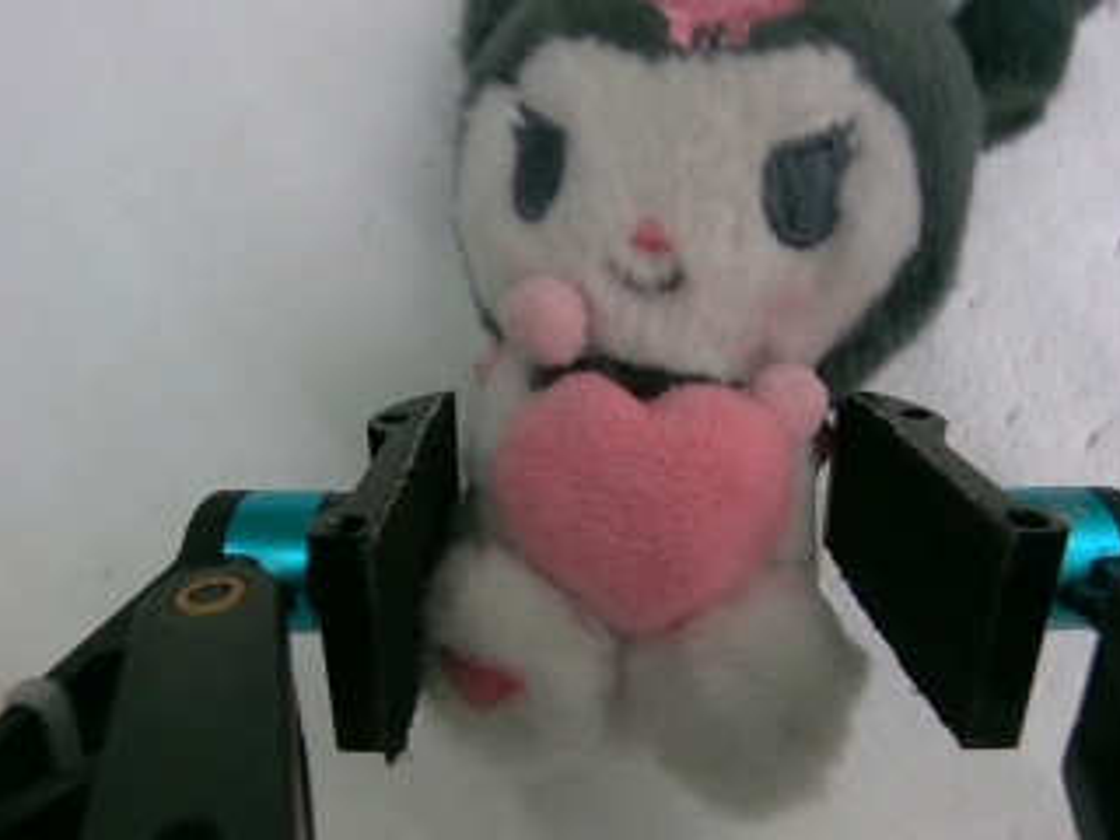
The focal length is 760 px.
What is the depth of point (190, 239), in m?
0.131
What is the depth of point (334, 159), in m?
0.131
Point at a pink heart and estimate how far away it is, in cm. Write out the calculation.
Pixel: (642, 488)
Edge pixels: (554, 389), (745, 580)
Apparent size = sqrt((745 - 554)^2 + (580 - 389)^2) = 270 px
True size ≈ 2.5 cm
Distance from the camera = focal length * true size / apparent size = 760 * 2.5 / 270 = 7.0 cm
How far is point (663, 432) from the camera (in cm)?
6.9
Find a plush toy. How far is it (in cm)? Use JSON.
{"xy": [719, 152], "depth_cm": 8.3}
